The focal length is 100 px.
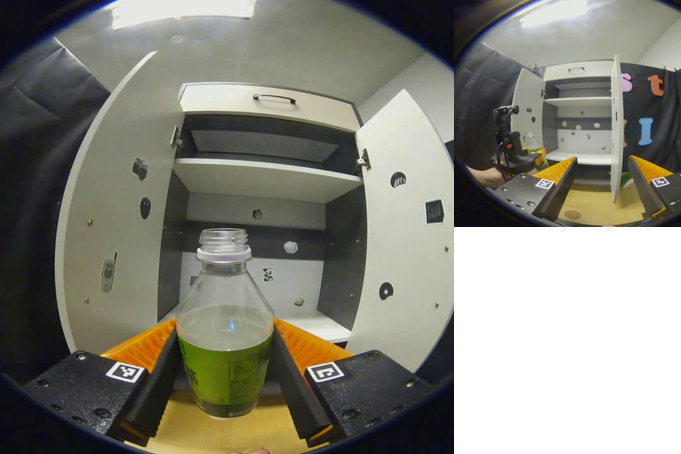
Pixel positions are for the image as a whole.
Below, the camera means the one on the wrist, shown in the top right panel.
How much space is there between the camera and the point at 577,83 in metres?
0.753

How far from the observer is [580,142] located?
2.831 ft

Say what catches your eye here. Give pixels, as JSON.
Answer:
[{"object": "wooden table", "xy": [594, 202]}, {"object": "round brown coaster", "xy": [572, 214]}]

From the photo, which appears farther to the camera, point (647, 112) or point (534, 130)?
point (647, 112)

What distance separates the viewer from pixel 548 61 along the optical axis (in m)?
2.315

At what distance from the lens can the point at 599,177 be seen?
69.5 cm

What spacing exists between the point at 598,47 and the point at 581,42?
430mm

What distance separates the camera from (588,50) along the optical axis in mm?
1874

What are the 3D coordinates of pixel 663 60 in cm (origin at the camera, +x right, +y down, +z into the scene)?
(141.8, -104.7, 84.9)

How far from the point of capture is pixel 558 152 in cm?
82.6

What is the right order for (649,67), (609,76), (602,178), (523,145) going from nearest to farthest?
(523,145) → (609,76) → (602,178) → (649,67)

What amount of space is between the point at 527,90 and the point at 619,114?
505mm

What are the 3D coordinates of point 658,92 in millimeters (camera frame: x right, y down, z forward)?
(910, -265, 702)

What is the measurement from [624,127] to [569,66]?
0.775 m

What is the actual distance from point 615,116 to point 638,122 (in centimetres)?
61.2

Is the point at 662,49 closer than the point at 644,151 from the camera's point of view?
No

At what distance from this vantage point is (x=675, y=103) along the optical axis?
1.956 ft

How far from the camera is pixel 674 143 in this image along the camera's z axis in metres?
0.569
